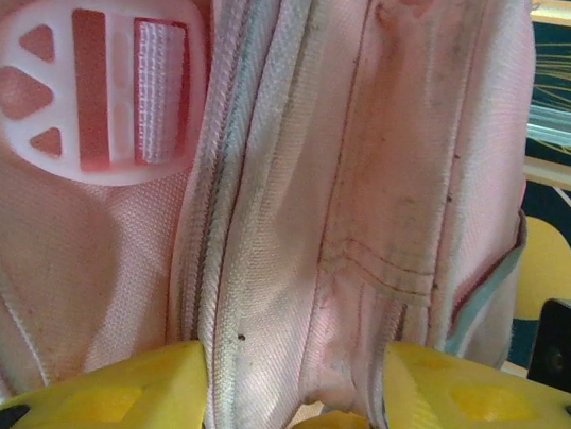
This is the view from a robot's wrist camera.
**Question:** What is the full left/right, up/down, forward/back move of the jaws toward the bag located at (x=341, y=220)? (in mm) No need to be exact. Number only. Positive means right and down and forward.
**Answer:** (14, -18, 33)

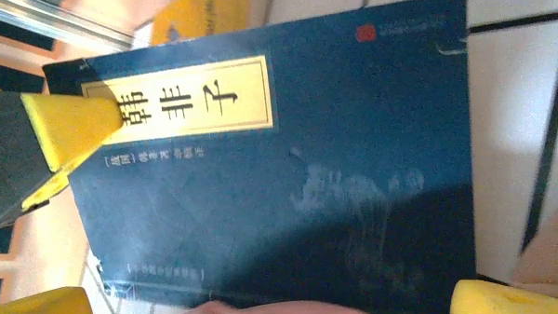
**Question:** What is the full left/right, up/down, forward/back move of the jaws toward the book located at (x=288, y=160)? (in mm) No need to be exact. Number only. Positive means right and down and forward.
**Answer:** (10, -6, 71)

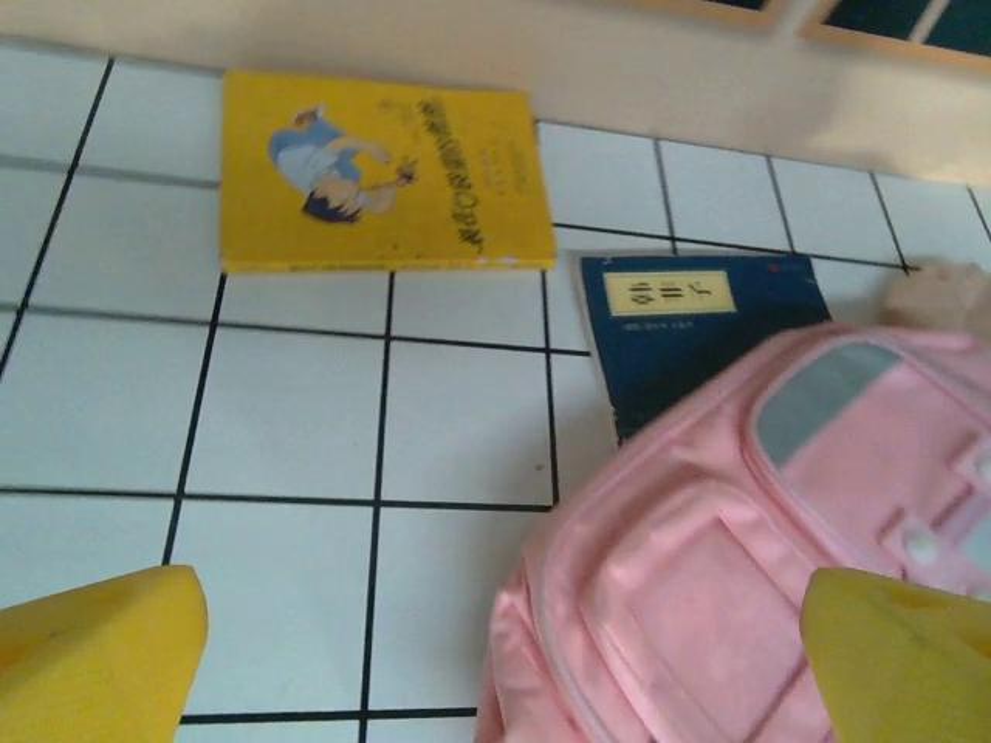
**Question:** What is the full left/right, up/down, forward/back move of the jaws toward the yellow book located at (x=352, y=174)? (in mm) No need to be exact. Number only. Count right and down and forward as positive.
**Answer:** (-94, -13, 343)

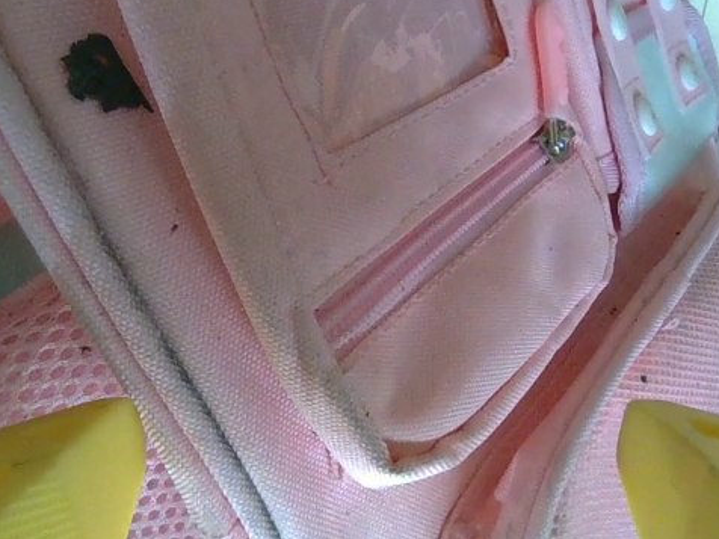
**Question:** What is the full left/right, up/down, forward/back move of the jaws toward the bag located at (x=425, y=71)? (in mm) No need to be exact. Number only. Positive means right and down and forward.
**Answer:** (10, -42, 61)

